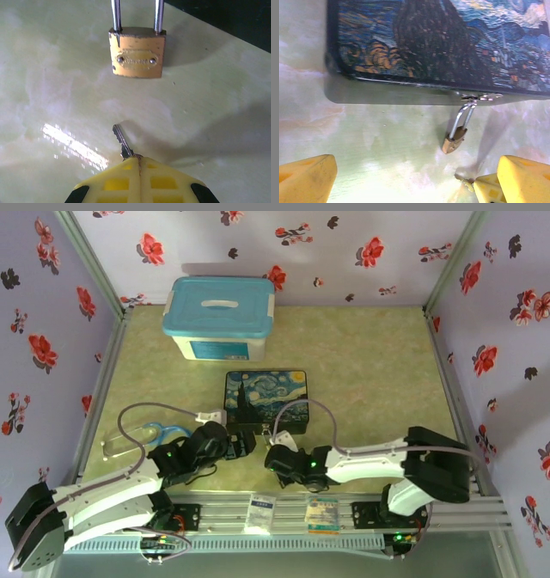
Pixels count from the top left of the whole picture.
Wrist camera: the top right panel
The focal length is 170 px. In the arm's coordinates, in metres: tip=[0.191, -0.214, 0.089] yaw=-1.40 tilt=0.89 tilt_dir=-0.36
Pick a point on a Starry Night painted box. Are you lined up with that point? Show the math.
Starry Night painted box: at (427, 38)
Going straight down, the gripper lands at: (374, 147)
Gap right in the image ≈ 0.001 m
Gap up in the image ≈ 0.069 m
Image right, in the arm's axes = (cos(yaw), sin(yaw)) = (cos(-1.40), sin(-1.40)) = (0.170, -0.985)
Image up, in the arm's axes = (-sin(yaw), cos(yaw)) = (0.985, 0.170)
Move = gap right × image right + gap up × image up = 0.001 × (0.170, -0.985) + 0.069 × (0.985, 0.170) = (0.068, 0.011) m
Goal = tip + move = (0.191, -0.214) + (0.068, 0.011) = (0.259, -0.203) m
Distance to move = √(0.068² + 0.011²) = 0.069 m
Lined up (within 0.02 m)? 0.069 ≥ 0.02, so no
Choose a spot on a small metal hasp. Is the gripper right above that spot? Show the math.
Small metal hasp: at (482, 97)
Going straight down, the gripper lands at: (374, 147)
Gap right in the image ≈ 0.064 m
Gap up in the image ≈ 0.042 m
Image right, in the arm's axes = (cos(yaw), sin(yaw)) = (cos(-1.40), sin(-1.40)) = (0.170, -0.985)
Image up, in the arm's axes = (-sin(yaw), cos(yaw)) = (0.985, 0.170)
Move = gap right × image right + gap up × image up = 0.064 × (0.170, -0.985) + 0.042 × (0.985, 0.170) = (0.052, -0.056) m
Goal = tip + move = (0.191, -0.214) + (0.052, -0.056) = (0.243, -0.270) m
Distance to move = √(0.052² + (-0.056)²) = 0.076 m
Lined up (within 0.02 m)? 0.076 ≥ 0.02, so no
